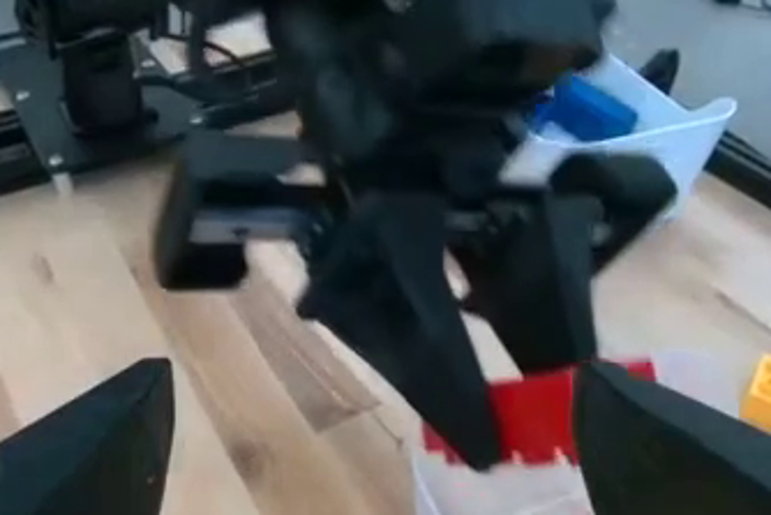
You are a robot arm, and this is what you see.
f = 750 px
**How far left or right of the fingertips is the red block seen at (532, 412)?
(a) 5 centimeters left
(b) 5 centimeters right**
(b)

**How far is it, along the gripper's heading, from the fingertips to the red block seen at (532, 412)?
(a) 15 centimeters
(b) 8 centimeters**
(b)

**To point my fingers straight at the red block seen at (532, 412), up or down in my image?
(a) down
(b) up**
(a)

